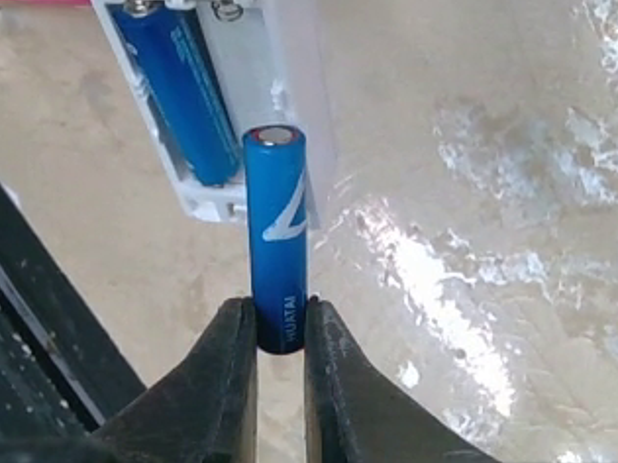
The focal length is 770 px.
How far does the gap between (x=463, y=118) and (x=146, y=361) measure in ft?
0.590

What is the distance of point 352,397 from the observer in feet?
0.312

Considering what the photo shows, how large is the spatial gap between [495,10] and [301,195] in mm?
191

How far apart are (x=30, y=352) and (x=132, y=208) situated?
0.305 ft

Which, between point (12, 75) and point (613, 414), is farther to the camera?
point (12, 75)

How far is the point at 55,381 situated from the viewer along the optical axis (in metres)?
0.371

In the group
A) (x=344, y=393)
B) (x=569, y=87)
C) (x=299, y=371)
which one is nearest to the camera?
(x=344, y=393)

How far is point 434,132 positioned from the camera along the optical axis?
0.299 m

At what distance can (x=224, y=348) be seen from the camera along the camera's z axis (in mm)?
113

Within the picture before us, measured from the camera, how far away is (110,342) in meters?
0.360

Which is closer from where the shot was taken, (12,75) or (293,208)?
(293,208)

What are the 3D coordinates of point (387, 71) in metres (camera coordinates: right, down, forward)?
(0.030, -0.062, 0.301)

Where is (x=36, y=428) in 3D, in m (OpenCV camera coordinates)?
(-0.134, 0.097, 0.376)

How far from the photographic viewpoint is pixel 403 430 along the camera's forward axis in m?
0.085

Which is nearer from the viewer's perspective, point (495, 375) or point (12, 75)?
point (495, 375)

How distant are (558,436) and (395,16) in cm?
17.5

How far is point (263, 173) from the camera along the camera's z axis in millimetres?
121

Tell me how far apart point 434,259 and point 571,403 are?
76 mm

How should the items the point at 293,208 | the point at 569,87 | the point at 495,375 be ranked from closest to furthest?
the point at 293,208 → the point at 569,87 → the point at 495,375

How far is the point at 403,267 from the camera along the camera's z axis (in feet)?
1.022

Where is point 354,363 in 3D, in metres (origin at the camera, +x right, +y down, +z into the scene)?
(0.006, 0.018, 0.108)

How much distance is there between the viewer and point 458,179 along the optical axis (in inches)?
11.77

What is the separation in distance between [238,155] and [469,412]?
20.6cm
